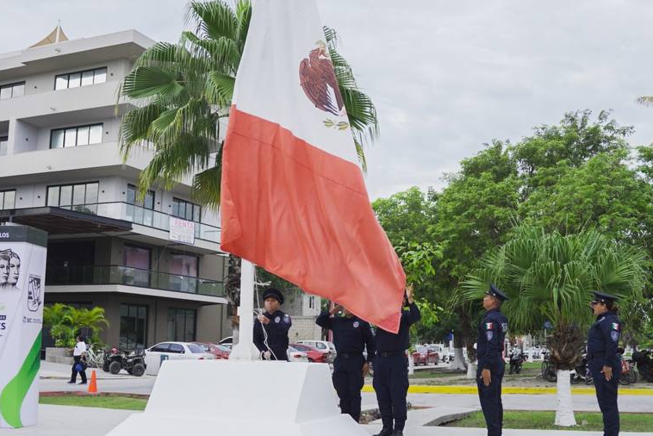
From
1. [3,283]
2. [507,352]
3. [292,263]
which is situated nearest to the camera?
[292,263]

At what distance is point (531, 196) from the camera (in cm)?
2805

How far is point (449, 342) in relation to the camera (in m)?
73.8

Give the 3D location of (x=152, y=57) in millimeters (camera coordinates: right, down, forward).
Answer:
(-3664, -3374, 16735)

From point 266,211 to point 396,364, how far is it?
8.58 feet

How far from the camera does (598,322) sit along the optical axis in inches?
391

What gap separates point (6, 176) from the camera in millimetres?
40052

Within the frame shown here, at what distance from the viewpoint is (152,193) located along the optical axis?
40265mm

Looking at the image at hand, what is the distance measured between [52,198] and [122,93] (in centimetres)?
2472

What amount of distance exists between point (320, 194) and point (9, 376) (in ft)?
17.7

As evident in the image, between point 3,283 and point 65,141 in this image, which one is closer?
point 3,283

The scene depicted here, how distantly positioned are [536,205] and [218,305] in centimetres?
2462

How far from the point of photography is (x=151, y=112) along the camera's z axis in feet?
54.9

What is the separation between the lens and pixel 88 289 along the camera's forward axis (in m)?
37.6

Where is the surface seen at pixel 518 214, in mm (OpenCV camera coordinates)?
(7010, -108, 28815)

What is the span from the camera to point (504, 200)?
29.8 metres

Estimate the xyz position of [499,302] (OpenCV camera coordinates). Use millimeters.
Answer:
(2171, 1067, 9889)

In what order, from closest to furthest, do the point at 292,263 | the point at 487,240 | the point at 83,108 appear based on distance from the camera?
the point at 292,263 < the point at 487,240 < the point at 83,108

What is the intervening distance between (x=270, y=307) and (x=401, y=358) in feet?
7.51

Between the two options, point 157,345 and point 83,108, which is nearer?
point 157,345

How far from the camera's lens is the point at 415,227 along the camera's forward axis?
34.3 m

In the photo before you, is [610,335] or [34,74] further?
[34,74]

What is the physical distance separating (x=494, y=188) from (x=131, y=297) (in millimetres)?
19962
